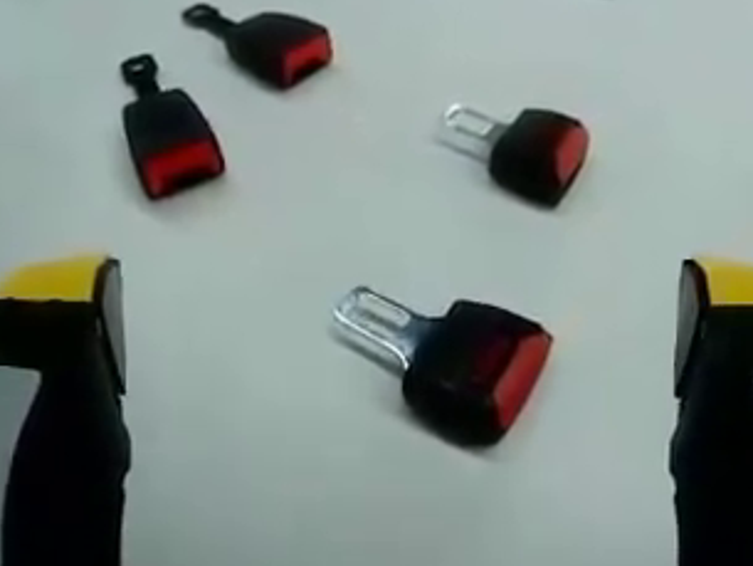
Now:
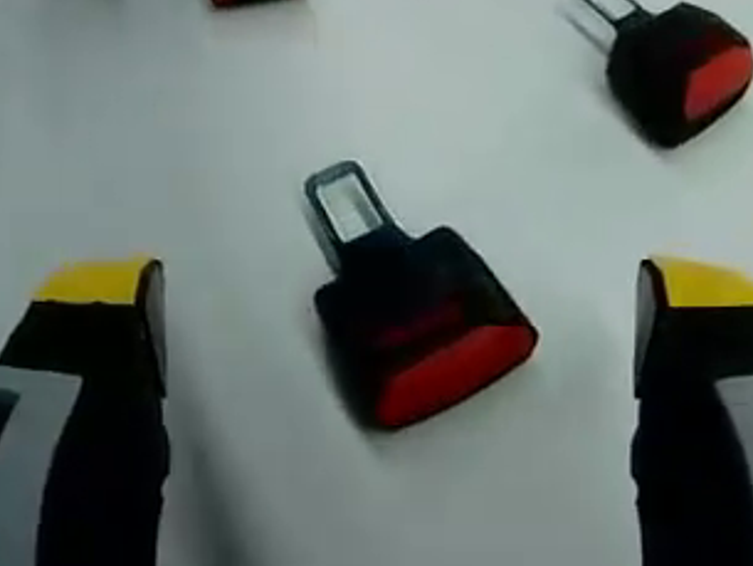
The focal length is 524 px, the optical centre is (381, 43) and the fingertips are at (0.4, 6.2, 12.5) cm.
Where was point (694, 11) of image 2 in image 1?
[538, 112]
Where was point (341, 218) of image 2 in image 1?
[384, 316]
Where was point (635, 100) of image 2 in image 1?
[518, 183]
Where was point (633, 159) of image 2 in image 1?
[532, 223]
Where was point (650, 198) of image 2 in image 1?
[556, 243]
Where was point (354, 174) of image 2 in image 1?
[365, 292]
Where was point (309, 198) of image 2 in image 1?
[339, 321]
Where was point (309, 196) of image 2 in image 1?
[339, 319]
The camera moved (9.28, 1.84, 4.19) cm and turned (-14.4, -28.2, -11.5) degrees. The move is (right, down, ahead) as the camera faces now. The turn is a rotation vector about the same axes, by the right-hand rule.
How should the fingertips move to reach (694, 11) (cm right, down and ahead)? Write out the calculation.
In image 1: (538, 112)
Lens distortion: too large to triangulate
Depth by eye ~ 18.4 cm
Right of the camera ~ 12.7 cm
Down from the camera ~ -1.3 cm
Offset = (right, down, depth) - fingertips = (12.7, -1.3, 18.4) - (0.4, 6.2, 12.5) = (12.3, -7.5, 5.9) cm
Would the fingertips close on that exact spot? no
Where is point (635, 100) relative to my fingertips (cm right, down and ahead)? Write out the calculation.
In image 1: (518, 183)
Lens distortion: too large to triangulate
Depth by eye ~ 18.3 cm
Right of the camera ~ 9.7 cm
Down from the camera ~ 2.2 cm
Offset = (right, down, depth) - fingertips = (9.7, 2.2, 18.3) - (0.4, 6.2, 12.5) = (9.3, -4.0, 5.8) cm
Would the fingertips close on that exact spot? no
